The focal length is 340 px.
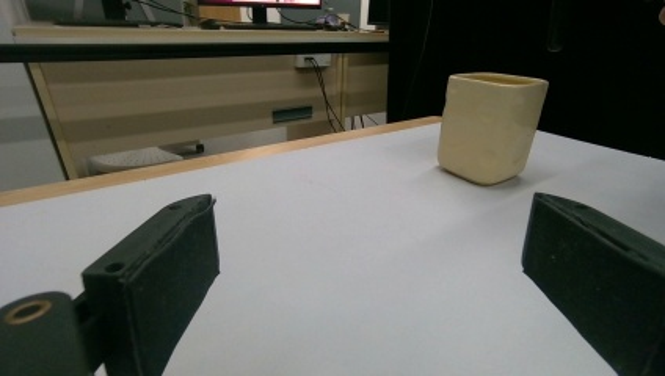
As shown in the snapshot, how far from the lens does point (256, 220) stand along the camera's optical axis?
0.993 ft

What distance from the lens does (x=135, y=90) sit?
1224mm

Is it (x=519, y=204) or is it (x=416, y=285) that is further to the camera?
(x=519, y=204)

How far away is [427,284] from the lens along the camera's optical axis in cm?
23.2

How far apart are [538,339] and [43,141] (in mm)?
1446

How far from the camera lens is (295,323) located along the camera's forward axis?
0.199 m

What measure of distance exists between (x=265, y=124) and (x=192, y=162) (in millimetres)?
1131

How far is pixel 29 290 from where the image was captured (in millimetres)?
217

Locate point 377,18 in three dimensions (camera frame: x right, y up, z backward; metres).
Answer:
(0.299, 1.155, -2.298)

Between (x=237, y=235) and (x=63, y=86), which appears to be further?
(x=63, y=86)

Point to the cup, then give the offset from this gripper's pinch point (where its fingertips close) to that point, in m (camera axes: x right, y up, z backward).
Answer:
[491,124], offset (0.150, 0.072, -0.229)

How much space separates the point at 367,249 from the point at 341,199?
0.280 feet

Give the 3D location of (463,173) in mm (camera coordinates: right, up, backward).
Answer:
(147, 17, -383)

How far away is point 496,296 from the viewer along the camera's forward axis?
0.222 m

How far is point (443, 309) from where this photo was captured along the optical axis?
8.30 inches

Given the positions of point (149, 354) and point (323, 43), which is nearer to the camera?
point (149, 354)

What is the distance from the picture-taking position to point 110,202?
323 mm

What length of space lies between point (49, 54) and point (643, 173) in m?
1.187
